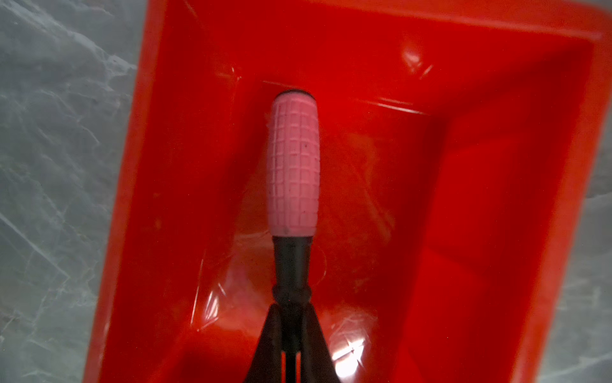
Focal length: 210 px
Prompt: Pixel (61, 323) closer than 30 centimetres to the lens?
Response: yes

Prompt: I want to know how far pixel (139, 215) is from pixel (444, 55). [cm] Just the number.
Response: 12.2

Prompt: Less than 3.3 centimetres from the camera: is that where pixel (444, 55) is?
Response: no

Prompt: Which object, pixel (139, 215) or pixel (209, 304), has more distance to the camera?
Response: pixel (209, 304)

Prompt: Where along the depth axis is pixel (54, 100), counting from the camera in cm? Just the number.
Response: 15.1

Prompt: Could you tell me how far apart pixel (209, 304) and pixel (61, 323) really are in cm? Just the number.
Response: 11.4

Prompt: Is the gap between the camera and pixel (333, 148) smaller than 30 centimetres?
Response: yes

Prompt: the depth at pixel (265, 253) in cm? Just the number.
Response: 12.6

